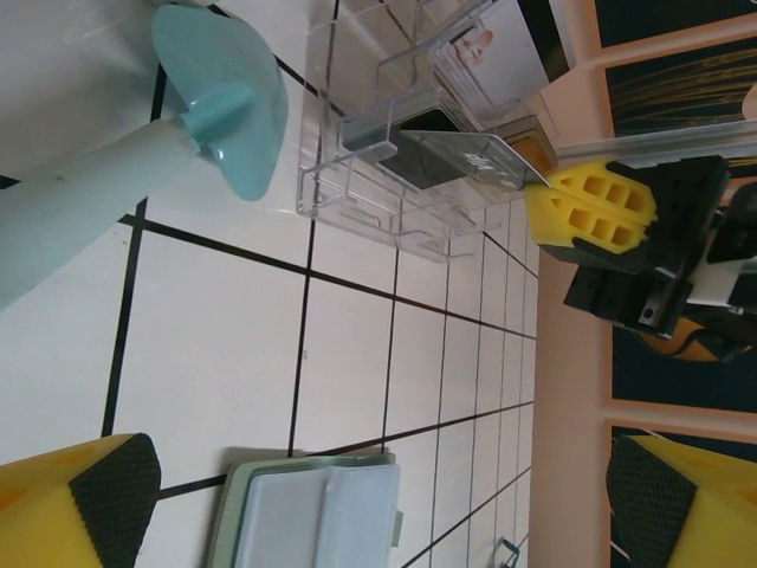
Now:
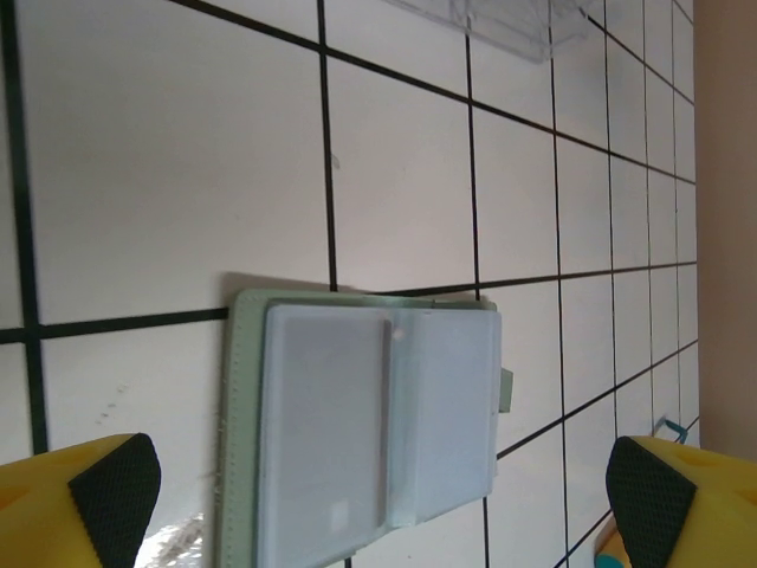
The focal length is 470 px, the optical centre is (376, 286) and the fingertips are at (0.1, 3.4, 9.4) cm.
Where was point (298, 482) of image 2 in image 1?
out of view
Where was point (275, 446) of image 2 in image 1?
out of view
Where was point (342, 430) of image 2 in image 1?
out of view
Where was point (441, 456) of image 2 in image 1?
out of view
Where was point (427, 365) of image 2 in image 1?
[347, 512]
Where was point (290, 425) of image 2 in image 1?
out of view
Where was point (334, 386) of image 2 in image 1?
[285, 536]
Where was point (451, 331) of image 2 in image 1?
[365, 484]
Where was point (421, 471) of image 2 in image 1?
out of view
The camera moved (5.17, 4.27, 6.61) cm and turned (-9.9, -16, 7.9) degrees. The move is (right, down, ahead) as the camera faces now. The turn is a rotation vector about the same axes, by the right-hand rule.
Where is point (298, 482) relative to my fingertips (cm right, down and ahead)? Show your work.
Match in image 1: out of view, so can't triangulate
Estimated depth ≈ 16.7 cm
Right of the camera = (x - centre x) * depth / focal length = (298 - 376) * 16.7 / 470 = -2.8 cm
Down from the camera = (y - centre y) * depth / focal length = (482 - 286) * 16.7 / 470 = 7.0 cm
From the fingertips = (right, down, depth) - fingertips = (-2.8, 7.0, 16.7) - (0.1, 3.4, 9.4) = (-2.9, 3.6, 7.3) cm
Between the fingers? no
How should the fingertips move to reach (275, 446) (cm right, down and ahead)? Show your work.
Match in image 1: out of view, so can't triangulate
Estimated depth ≈ 16.4 cm
Right of the camera = (x - centre x) * depth / focal length = (275 - 376) * 16.4 / 470 = -3.5 cm
Down from the camera = (y - centre y) * depth / focal length = (446 - 286) * 16.4 / 470 = 5.6 cm
From the fingertips = (right, down, depth) - fingertips = (-3.5, 5.6, 16.4) - (0.1, 3.4, 9.4) = (-3.6, 2.2, 7.0) cm
Between the fingers? no
